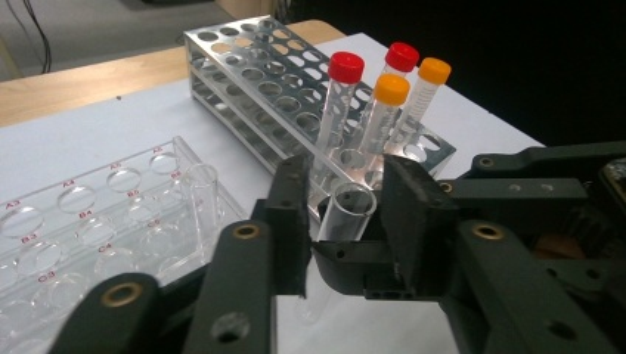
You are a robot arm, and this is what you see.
Along the camera's viewing axis, the metal rack at pixel [259, 81] is 26.2 cm out.
The metal rack at pixel [259, 81] and the spot at [603, 56] are 83.6 cm apart.
The spot at [288, 280] sits 8.1 cm from the camera.
The depth of the spot at [603, 56] is 70.1 cm.
The image puts the spot at [310, 114] at a depth of 24.7 cm.
In the depth comparison of the spot at [387, 323] and the spot at [151, 258], the closer one is the spot at [151, 258].
The camera's distance to the spot at [322, 78] comes out to 28.2 cm.
The scene depth at the spot at [251, 260] is 6.4 cm.
